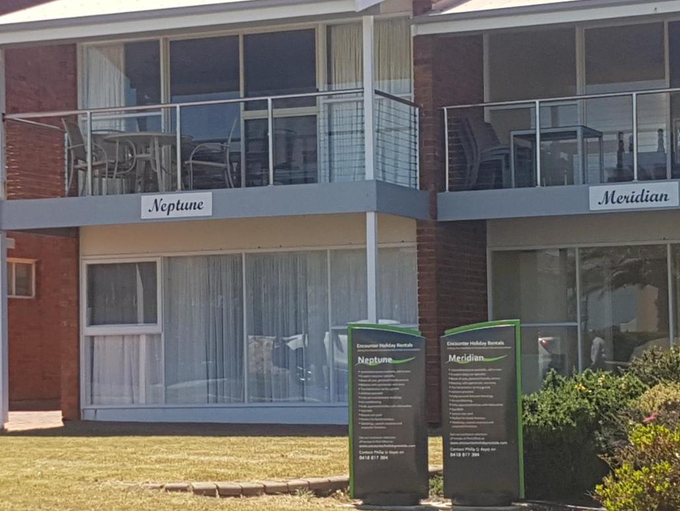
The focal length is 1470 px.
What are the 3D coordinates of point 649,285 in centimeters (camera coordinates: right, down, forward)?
(395, 38, 1888)

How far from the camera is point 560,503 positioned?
12281 mm

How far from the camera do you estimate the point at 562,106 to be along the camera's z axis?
764 inches

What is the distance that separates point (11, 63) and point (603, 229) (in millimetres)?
11686

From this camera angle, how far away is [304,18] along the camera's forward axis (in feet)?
55.1

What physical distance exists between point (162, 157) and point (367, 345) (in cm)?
800

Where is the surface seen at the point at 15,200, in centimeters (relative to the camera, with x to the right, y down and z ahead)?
(-408, -69, 1849)

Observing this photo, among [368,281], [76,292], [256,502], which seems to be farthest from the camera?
[76,292]

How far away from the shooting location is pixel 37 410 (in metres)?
23.6

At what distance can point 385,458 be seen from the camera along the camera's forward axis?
445 inches

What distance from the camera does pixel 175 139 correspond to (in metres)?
18.7

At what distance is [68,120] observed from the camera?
20.3 meters

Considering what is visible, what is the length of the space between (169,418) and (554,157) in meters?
6.09

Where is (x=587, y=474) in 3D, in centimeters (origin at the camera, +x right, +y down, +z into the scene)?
(207, 183, 1238)

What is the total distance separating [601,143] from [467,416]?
8.31 metres

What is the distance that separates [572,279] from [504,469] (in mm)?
8486

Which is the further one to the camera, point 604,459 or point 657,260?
point 657,260

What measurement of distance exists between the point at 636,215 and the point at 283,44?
511 centimetres

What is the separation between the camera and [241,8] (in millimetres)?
16745

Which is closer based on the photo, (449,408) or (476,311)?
(449,408)

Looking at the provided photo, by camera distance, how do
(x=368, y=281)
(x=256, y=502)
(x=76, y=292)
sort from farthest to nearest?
(x=76, y=292) → (x=368, y=281) → (x=256, y=502)

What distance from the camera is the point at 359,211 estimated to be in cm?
1706
